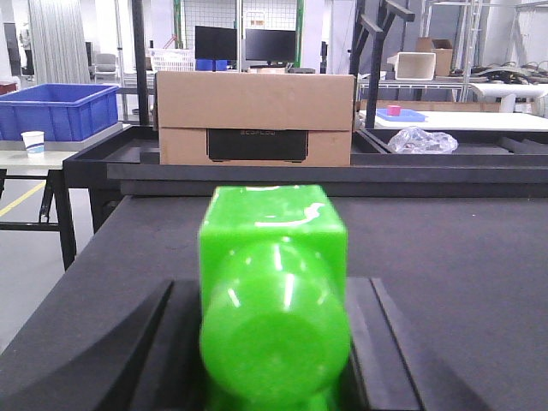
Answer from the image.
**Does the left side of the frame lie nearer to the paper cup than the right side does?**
Yes.

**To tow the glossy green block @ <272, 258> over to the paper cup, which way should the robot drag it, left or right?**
Left.

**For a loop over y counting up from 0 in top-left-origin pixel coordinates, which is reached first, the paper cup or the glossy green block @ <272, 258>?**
The paper cup.

